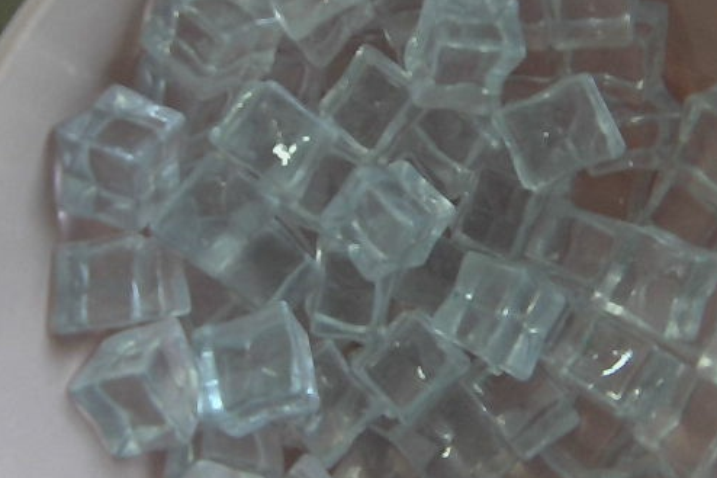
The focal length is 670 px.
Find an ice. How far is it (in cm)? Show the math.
Location: (388, 215)
Endpoints: (342, 187), (429, 254)
Span in pixels = sqrt((429 - 342)^2 + (254 - 187)^2) = 110 px
True span: about 2.9 cm
Distance from the camera = focal length * true span / span in pixels = 670 * 2.9 / 110 = 17.7 cm
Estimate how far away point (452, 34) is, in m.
0.160
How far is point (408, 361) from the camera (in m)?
0.178
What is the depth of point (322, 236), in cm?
17.2
